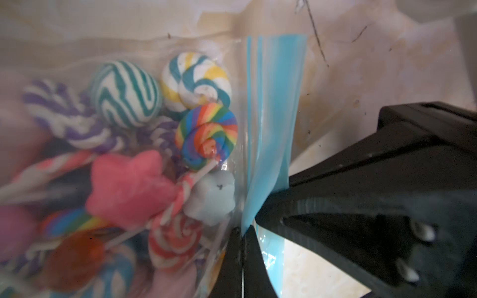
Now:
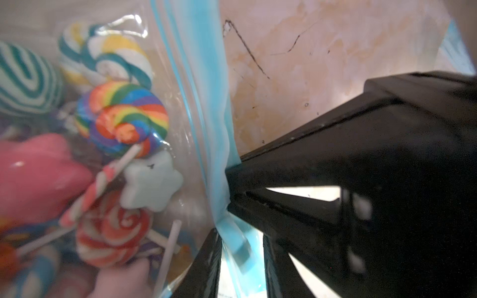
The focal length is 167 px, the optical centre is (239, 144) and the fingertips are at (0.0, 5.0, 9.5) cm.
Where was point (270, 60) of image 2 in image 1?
[333, 48]
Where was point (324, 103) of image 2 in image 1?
[373, 103]
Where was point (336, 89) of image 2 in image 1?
[388, 91]
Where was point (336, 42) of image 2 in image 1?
[399, 41]
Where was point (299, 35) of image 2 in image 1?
[366, 26]
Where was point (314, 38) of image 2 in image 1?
[380, 33]
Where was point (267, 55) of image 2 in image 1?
[332, 42]
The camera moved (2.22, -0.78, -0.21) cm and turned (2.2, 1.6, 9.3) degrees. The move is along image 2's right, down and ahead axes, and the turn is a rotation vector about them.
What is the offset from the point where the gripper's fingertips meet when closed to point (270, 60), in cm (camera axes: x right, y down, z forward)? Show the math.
Match in image 1: (333, 48)
Lens distortion: small
Corrected for the turn = (333, 48) rotated by (-2.2, -1.6, -9.3) degrees = (309, 45)
Parallax in x = 309 − 270 = 39 px
Pixels from centre = 309 − 239 = 70 px
Depth = (focal length × move right − pixels from centre × move ahead) / parallax = (167 × 2.22 − 70 × (-0.21)) / 39 = (370.74 − (-14.7)) / 39 = 385.44 / 39 = 9.9 cm
Right of the camera ≈ 1.8 cm
Down from the camera ≈ -4.6 cm
Offset = (right, down, depth) − fingertips = (1.8, -4.6, 9.9) − (0.0, 5.0, 9.5) = (1.8, -9.6, 0.4) cm
Between the fingers? no
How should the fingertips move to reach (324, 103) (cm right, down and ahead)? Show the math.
Match in image 1: (373, 103)
Lens distortion: small
Corrected for the turn = (373, 103) rotated by (-2.2, -1.6, -9.3) degrees = (357, 90)
Parallax in x = 357 − 324 = 33 px
Pixels from centre = 357 − 239 = 118 px
Depth = (focal length × move right − pixels from centre × move ahead) / parallax = (167 × 2.22 − 118 × (-0.21)) / 33 = (370.74 − (-24.78)) / 33 = 395.52 / 33 = 12.0 cm
Right of the camera = (x − centre x) × depth / focal length = (324 − 239) × 12.0 / 167 = 6.1 cm
Down from the camera = (y − centre y) × depth / focal length = (103 − 144) × 12.0 / 167 = -2.9 cm
Offset = (right, down, depth) − fingertips = (6.1, -2.9, 12.0) − (0.0, 5.0, 9.5) = (6.1, -7.9, 2.5) cm
Between the fingers? no
